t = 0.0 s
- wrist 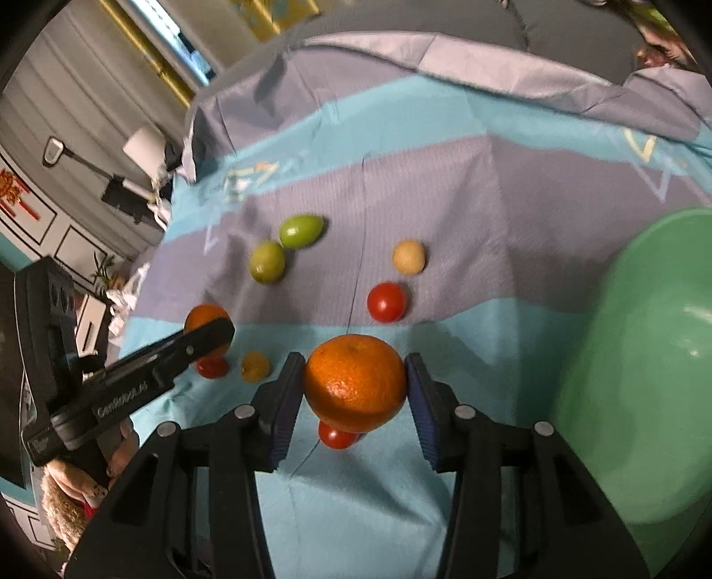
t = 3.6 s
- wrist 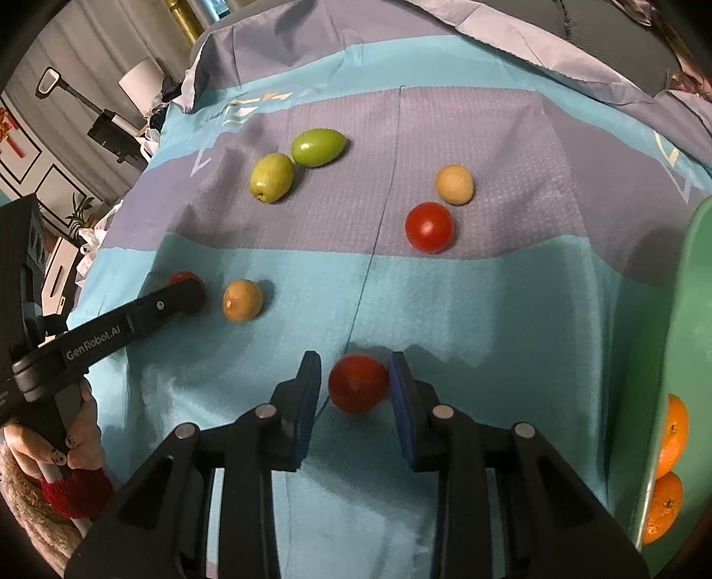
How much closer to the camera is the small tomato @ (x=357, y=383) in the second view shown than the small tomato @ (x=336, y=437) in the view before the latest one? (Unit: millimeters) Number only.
41
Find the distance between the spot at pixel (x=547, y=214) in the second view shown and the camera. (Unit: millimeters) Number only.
114
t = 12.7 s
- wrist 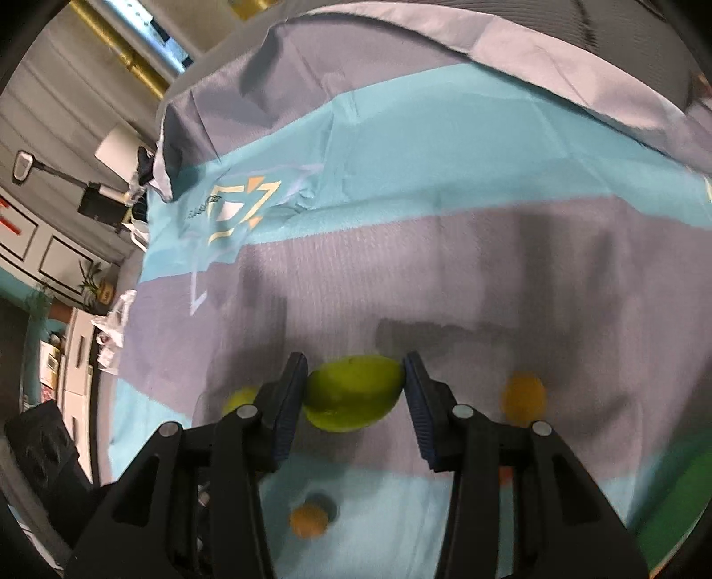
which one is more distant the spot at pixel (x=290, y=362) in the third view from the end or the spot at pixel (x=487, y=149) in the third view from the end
spot at pixel (x=487, y=149) in the third view from the end
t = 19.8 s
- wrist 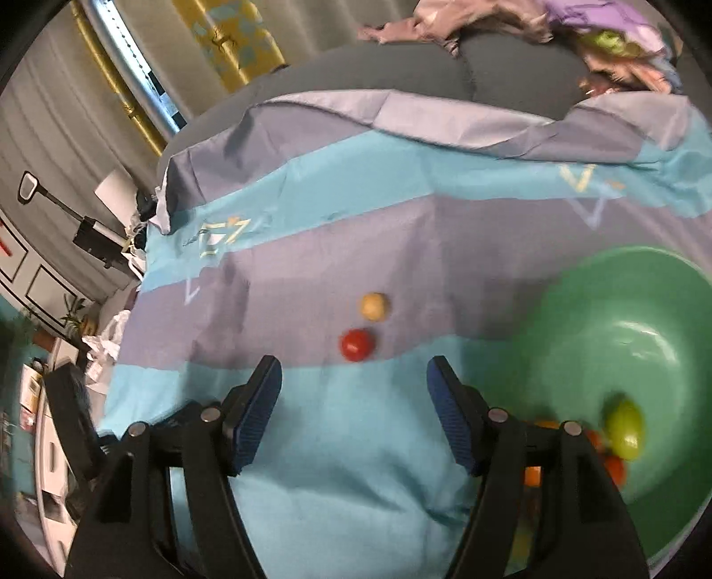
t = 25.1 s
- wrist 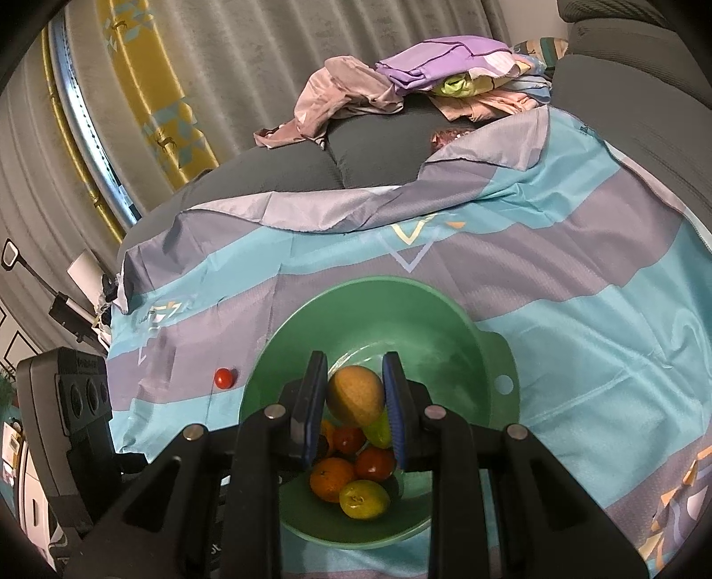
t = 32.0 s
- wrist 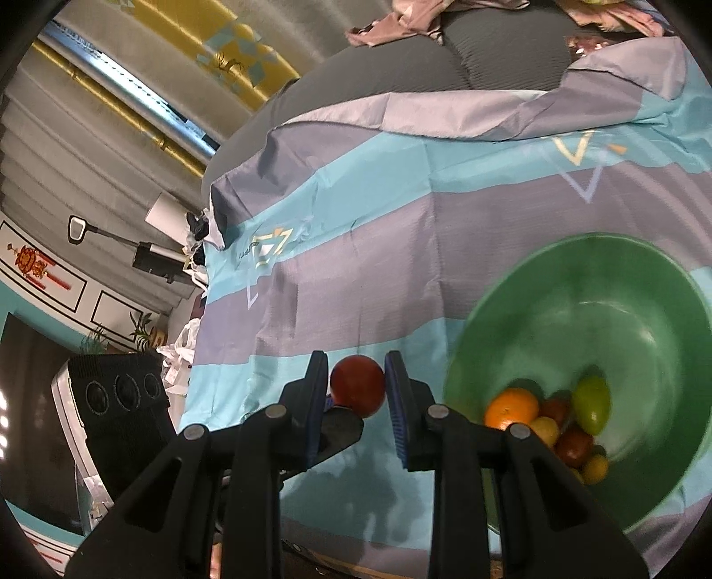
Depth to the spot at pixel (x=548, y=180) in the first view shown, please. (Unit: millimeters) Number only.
171
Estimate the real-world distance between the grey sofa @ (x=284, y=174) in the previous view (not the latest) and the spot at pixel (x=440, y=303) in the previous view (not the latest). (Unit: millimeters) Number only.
523
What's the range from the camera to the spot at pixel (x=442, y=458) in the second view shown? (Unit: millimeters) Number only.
63
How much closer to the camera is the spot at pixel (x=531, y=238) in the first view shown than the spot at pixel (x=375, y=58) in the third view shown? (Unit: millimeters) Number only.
91
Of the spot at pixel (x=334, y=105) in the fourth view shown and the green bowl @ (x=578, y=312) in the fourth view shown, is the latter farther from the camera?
Nope
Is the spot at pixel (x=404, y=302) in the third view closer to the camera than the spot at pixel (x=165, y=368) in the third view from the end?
Yep
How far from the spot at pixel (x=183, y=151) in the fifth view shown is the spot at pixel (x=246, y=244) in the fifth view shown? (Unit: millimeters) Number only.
658
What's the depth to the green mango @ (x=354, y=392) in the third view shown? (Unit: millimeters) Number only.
100
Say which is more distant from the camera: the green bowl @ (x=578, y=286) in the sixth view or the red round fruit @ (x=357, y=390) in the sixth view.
green bowl
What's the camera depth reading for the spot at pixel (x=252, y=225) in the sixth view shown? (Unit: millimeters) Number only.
673
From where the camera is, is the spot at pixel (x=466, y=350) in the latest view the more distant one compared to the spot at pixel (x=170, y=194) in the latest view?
Nope
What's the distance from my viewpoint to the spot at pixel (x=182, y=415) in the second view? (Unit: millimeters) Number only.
122
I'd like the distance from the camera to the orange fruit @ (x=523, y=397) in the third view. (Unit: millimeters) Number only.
112
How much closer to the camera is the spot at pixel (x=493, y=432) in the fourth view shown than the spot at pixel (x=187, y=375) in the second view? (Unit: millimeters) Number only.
73
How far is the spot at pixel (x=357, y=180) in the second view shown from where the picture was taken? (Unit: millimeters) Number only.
194
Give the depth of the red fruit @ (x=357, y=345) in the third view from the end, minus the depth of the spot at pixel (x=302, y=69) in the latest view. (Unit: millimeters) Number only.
-496
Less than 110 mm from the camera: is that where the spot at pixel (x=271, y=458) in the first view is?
Yep
